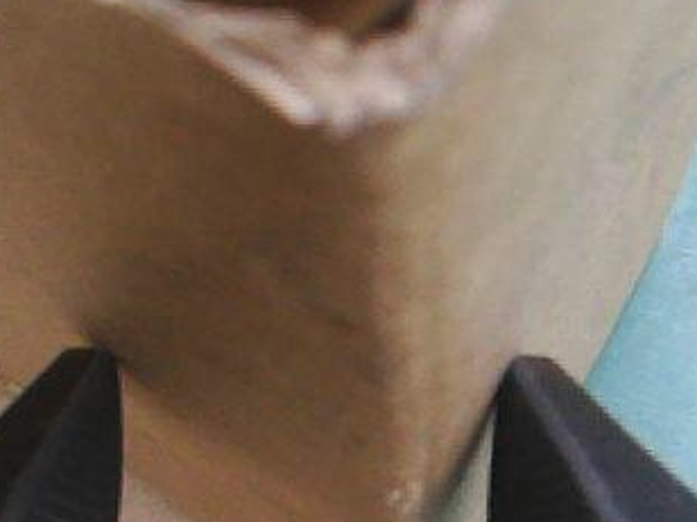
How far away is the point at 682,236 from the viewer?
0.244 metres

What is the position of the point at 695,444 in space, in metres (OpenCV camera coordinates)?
(0.067, 0.035, 0.227)

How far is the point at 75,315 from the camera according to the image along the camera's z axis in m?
0.126

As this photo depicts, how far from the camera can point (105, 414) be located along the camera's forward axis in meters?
0.111

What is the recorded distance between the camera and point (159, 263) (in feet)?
0.293

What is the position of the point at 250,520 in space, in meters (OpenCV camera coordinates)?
(-0.015, 0.039, 0.176)

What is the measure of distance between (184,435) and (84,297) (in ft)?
0.128

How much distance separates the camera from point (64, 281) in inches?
4.56

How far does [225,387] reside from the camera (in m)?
0.111

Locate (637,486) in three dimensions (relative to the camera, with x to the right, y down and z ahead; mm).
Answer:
(23, 18, 95)

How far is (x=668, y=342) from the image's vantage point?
9.27 inches

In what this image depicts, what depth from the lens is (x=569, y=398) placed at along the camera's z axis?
0.359ft

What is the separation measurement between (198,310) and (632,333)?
0.522ft

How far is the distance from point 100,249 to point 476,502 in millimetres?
69

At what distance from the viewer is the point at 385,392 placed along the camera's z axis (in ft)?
0.274
